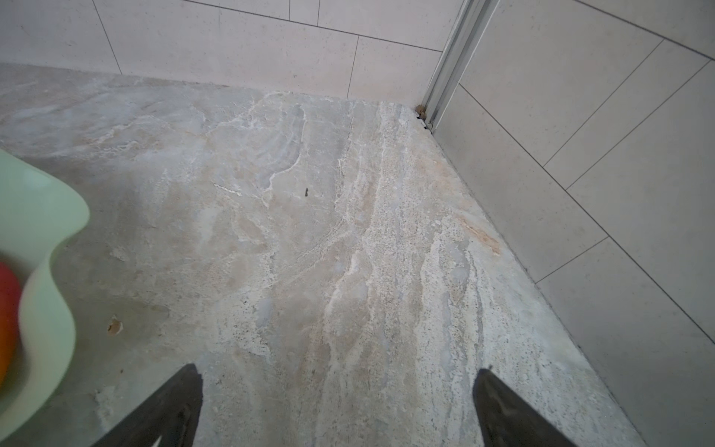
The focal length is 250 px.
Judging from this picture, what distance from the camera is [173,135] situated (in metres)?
0.258

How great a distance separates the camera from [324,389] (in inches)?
6.08

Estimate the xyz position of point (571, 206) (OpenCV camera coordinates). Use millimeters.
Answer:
(237, -28, 266)

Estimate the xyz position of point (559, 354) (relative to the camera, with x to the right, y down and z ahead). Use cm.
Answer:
(17.1, 9.0, 20.2)

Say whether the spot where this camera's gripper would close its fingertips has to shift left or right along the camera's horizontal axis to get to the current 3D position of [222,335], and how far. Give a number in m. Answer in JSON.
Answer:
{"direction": "left", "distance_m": 0.079}

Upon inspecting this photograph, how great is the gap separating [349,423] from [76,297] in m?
0.180

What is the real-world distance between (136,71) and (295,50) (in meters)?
0.202

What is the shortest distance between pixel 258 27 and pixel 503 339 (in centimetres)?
42.1

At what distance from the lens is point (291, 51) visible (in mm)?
348

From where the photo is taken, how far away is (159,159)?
0.767ft

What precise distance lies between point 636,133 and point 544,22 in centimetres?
15.6

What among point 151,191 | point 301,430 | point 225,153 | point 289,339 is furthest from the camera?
point 225,153

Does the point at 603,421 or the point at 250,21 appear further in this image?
the point at 250,21

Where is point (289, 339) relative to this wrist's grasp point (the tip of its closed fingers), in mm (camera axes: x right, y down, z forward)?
(-38, 14, 73)

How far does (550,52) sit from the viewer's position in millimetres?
277

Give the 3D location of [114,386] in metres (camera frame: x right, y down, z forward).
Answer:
(-0.124, 0.075, 0.133)

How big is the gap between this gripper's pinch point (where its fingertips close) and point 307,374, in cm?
7.4

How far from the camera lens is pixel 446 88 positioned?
0.414 meters

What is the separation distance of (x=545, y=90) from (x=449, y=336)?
284 mm

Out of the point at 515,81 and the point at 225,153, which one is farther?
the point at 515,81

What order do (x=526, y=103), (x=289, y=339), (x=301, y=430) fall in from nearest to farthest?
(x=301, y=430), (x=289, y=339), (x=526, y=103)

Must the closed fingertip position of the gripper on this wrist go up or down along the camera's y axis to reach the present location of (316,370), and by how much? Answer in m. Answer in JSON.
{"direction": "down", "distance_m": 0.030}

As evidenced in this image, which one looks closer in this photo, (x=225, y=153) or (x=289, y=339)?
(x=289, y=339)

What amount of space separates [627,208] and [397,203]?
20.2 centimetres

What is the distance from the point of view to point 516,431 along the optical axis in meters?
0.067

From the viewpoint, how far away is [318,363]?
16.2 cm

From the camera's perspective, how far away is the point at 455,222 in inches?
10.61
